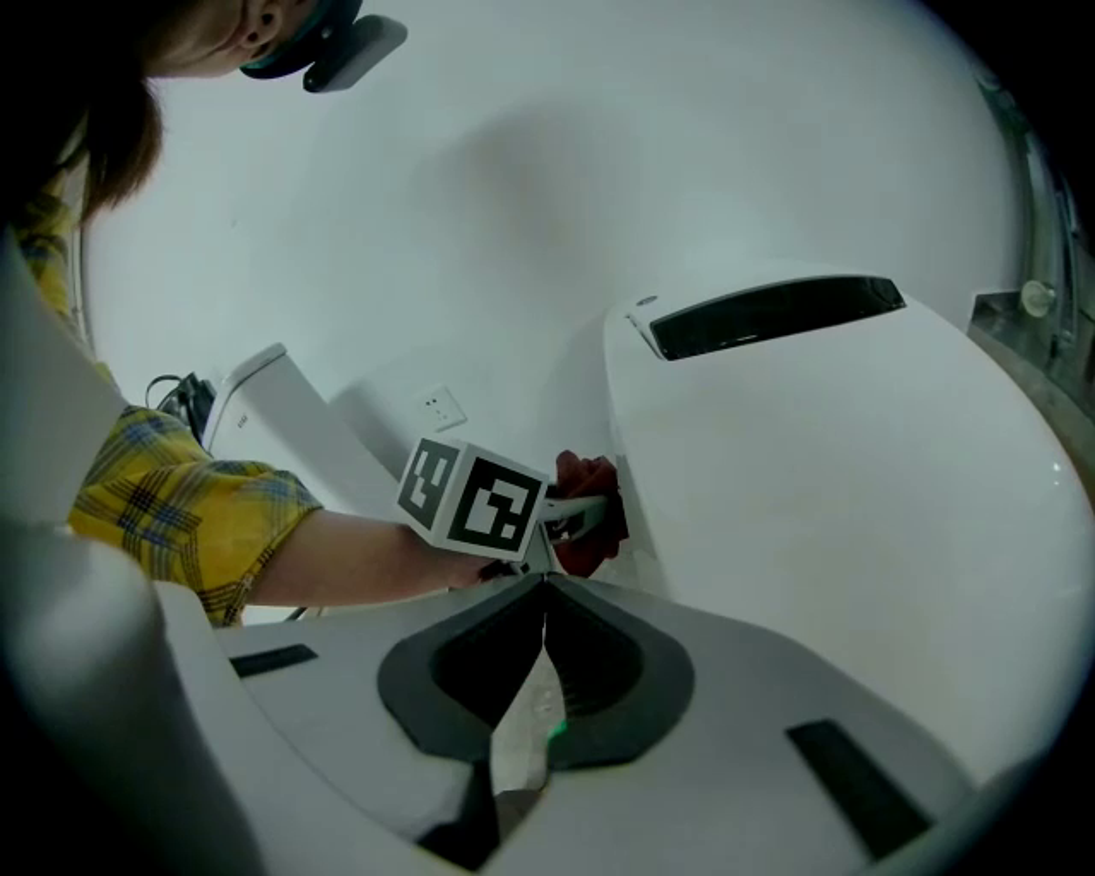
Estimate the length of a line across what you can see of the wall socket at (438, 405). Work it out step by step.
Real size ≈ 8.6 cm
Edge pixels: (431, 388), (447, 428)
Size in pixels = √((447 − 431)² + (428 − 388)²) = 43 px
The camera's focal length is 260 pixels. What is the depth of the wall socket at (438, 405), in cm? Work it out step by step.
Distance from the camera = focal length × real size / size in pixels = 260 × 8.6 / 43 = 52.0 cm
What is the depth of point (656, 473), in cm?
12.9
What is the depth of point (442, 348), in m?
0.408
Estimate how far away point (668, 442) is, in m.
0.137
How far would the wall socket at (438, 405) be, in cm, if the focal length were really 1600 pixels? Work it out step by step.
Distance from the camera = focal length × real size / size in pixels = 1600 × 8.6 / 43 = 320.0 cm
